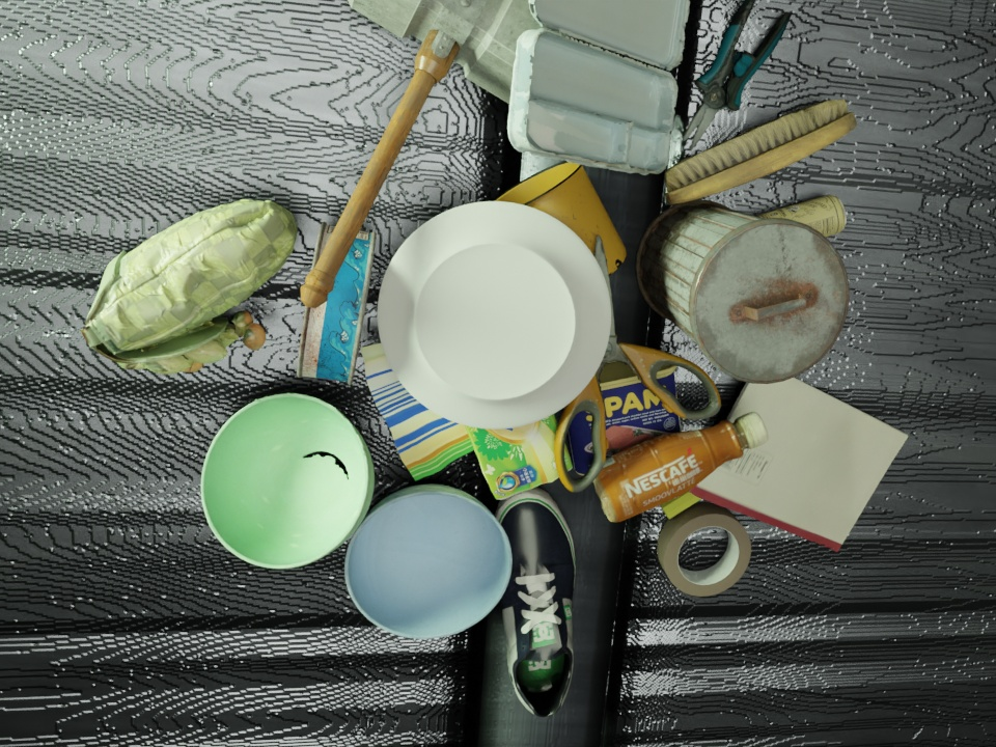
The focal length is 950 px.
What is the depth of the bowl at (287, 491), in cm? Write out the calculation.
Edges: (287, 393), (287, 569)
Real span ≈ 15.6 cm
Apparent span = 569 - 393 = 176 px
Depth = focal length × real span / apparent span = 950 × 15.6 / 176 = 84.2 cm
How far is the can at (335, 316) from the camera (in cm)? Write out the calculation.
Edges: (359, 232), (335, 381)
Real span ≈ 12.6 cm
Apparent span = √((359 - 335)² + (381 - 232)²) = 151 px
Depth = focal length × real span / apparent span = 950 × 12.6 / 151 = 79.3 cm
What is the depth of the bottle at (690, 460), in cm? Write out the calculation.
Edges: (598, 496), (764, 425)
Real span ≈ 16.6 cm
Apparent span = √((764 - 598)² + (496 - 425)²) = 181 px
Depth = focal length × real span / apparent span = 950 × 16.6 / 181 = 87.1 cm
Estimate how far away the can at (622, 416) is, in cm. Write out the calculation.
Edges: (567, 439), (677, 389)
Real span ≈ 11.6 cm
Apparent span = √((677 - 567)² + (439 - 389)²) = 121 px
Depth = focal length × real span / apparent span = 950 × 11.6 / 121 = 91.1 cm
